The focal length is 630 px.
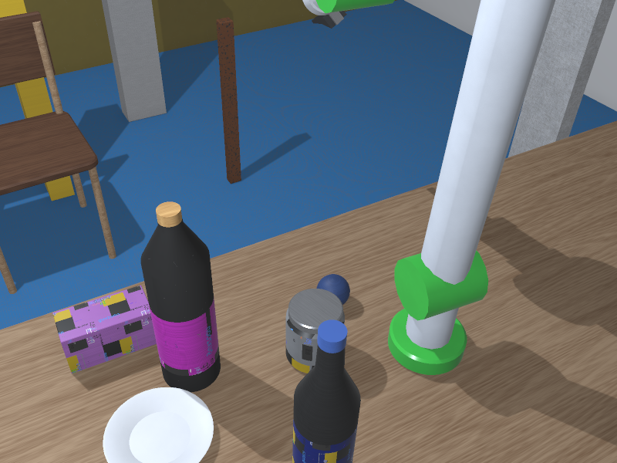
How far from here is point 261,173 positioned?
297.7 cm

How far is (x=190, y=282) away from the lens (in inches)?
31.39

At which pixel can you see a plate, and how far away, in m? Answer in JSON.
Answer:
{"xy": [159, 428], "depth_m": 0.884}

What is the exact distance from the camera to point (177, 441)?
0.870 meters

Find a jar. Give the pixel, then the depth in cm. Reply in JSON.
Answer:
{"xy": [307, 324], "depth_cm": 90.2}

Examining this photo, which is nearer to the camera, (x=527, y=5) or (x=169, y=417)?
(x=527, y=5)

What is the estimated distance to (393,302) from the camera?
42.76 inches

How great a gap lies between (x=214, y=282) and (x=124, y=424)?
304 millimetres

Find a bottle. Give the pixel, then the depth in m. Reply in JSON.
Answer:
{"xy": [326, 403], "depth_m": 0.679}

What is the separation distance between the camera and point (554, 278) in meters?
1.142

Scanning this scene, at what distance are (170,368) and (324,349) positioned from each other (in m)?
0.349

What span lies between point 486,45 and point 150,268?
0.470 meters

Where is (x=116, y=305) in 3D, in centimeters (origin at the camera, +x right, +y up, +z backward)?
(-29.4, -11.3, -96.5)

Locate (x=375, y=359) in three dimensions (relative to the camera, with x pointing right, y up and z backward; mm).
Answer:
(106, -202, -992)

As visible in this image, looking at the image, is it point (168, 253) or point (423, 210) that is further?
point (423, 210)

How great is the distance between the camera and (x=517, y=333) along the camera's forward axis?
104.1 cm

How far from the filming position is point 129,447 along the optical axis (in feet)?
2.822

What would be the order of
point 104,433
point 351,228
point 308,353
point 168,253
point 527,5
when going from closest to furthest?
point 527,5 → point 168,253 → point 104,433 → point 308,353 → point 351,228

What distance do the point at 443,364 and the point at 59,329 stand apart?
0.573 m

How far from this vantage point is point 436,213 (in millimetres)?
816
